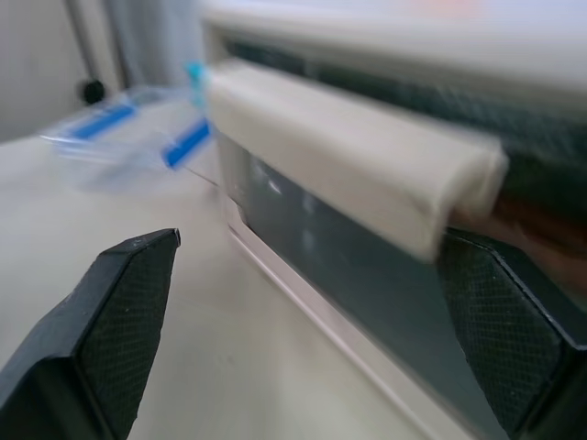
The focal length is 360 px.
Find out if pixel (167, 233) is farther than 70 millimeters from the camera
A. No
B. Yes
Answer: B
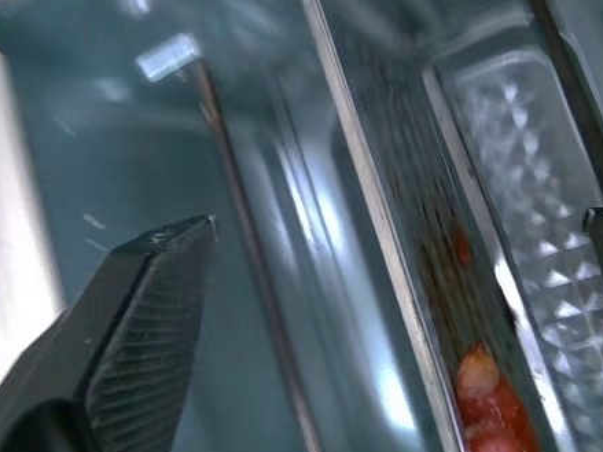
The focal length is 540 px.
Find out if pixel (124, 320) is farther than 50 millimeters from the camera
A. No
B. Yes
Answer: B
